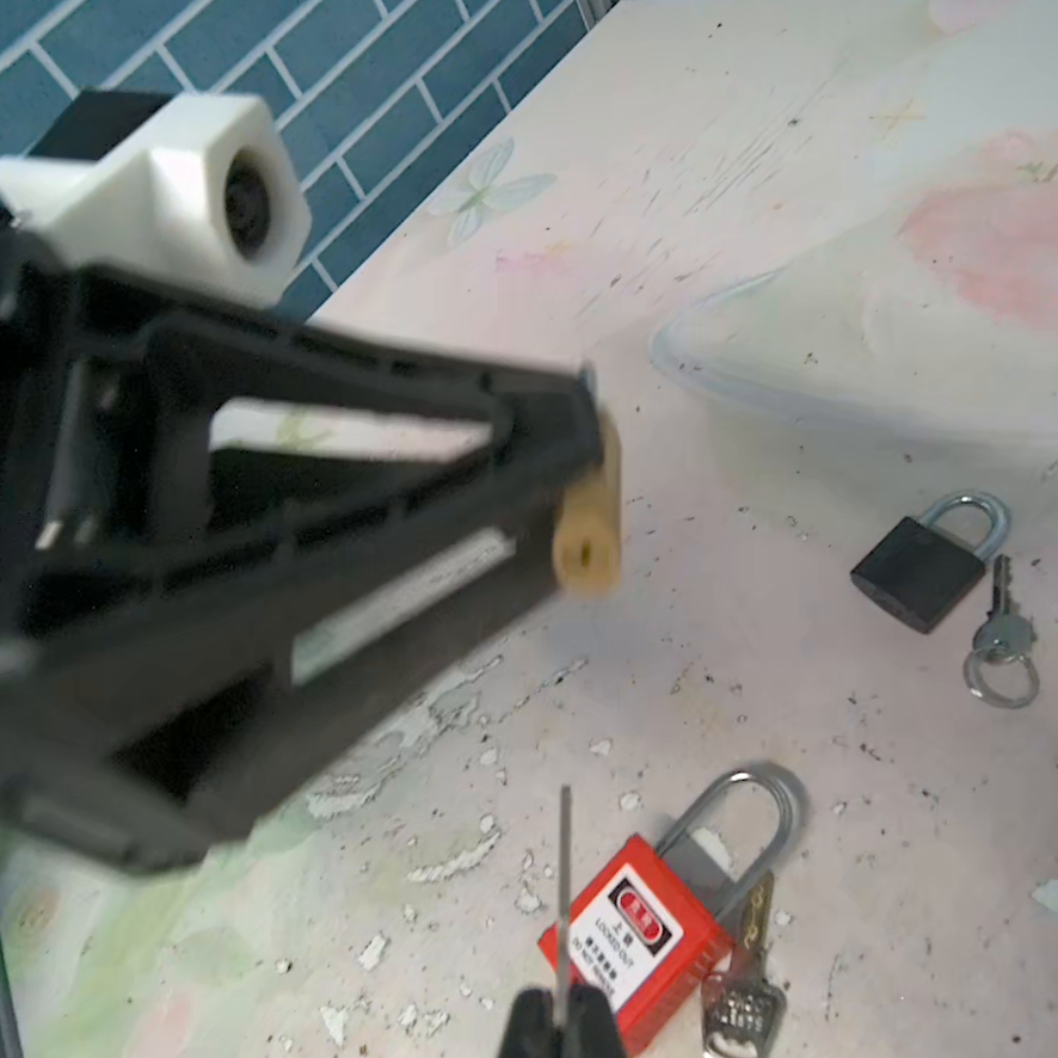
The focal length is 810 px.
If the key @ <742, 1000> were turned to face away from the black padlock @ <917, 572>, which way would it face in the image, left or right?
left

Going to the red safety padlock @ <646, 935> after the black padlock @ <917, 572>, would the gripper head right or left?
left

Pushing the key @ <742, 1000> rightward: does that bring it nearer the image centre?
no

